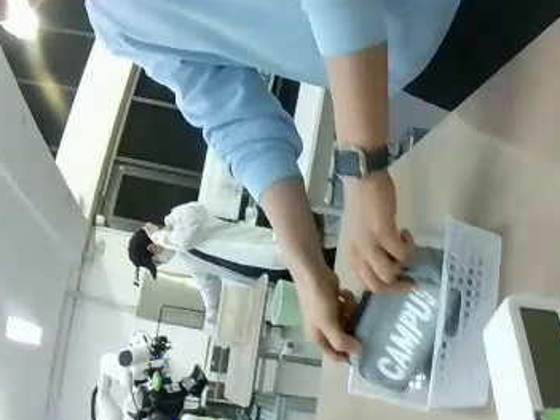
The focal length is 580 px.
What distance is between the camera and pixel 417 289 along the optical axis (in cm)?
63.3

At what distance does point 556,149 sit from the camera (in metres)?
0.539

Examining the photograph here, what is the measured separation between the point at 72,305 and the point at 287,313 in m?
5.070

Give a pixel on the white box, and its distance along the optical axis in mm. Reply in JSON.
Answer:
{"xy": [541, 371], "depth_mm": 408}

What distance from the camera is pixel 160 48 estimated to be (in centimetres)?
84.0

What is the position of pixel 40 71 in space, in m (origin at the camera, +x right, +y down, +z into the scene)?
(-2.609, -1.514, 5.802)

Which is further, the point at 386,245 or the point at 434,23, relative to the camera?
the point at 434,23

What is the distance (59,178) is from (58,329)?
4.997 feet

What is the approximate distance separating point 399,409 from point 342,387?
0.311 m

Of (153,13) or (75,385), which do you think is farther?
(75,385)

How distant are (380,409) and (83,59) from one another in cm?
590.5

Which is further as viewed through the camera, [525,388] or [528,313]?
[528,313]

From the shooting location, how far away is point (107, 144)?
19.841ft

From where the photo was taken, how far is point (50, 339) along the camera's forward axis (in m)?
5.064

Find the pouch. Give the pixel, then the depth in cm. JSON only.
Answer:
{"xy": [406, 331], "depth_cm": 62.5}

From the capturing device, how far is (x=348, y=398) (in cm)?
103.9

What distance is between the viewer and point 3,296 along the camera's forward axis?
12.583ft

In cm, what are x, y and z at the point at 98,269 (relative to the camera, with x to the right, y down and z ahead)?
(-191.7, 59.3, 585.0)

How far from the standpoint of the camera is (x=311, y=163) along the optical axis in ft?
6.716
